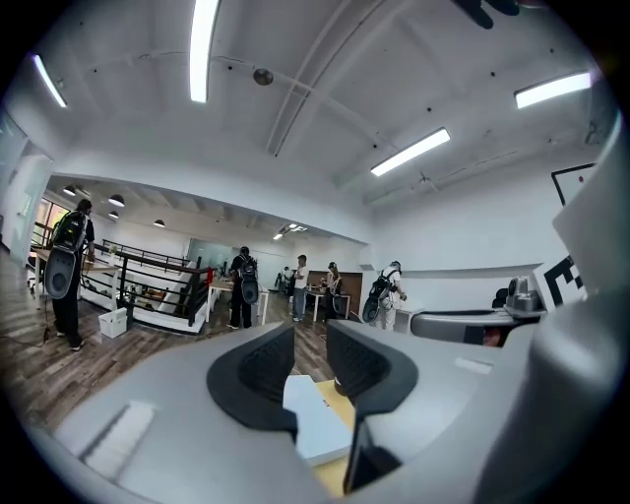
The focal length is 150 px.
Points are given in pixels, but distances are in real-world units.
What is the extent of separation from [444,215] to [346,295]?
3404mm

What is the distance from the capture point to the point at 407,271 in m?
2.971

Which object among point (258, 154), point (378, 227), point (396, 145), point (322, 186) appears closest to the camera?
point (396, 145)

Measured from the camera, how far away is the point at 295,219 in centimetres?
285.9

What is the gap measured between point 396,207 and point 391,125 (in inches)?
81.38

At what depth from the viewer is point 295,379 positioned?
1.494 feet

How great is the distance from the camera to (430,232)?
2.638m

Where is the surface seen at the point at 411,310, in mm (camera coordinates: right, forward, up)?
(1885, 2412, -1138)

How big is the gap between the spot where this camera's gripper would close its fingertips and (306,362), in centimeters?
224.6

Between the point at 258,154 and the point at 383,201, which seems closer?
the point at 258,154

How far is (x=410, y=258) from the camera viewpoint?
2939 mm

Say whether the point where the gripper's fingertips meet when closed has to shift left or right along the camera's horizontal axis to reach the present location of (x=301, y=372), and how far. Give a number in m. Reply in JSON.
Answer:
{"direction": "left", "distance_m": 0.145}

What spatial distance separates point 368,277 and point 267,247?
4.207 m

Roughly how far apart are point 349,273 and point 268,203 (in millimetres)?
3386

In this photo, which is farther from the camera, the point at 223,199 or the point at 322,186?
the point at 322,186

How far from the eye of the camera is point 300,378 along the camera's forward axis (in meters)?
0.464

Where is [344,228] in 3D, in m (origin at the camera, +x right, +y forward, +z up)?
(0.733, 3.428, 0.521)

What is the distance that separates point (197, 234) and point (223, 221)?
46.77 inches

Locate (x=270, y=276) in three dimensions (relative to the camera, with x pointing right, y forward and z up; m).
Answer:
(-1.773, 5.996, -1.050)

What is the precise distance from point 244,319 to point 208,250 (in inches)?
178.10

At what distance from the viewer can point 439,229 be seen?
2.482m

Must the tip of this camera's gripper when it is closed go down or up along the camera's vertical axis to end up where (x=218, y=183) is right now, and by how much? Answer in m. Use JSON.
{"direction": "up", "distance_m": 1.227}

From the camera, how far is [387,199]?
3.492m

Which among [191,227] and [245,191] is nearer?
[245,191]

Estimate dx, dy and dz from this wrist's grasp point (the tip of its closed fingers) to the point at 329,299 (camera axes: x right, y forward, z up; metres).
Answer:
(0.444, 3.853, -1.295)

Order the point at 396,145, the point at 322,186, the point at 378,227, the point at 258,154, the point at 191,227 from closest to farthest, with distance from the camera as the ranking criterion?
the point at 396,145 → the point at 258,154 → the point at 322,186 → the point at 378,227 → the point at 191,227

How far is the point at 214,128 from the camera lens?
7.005 feet
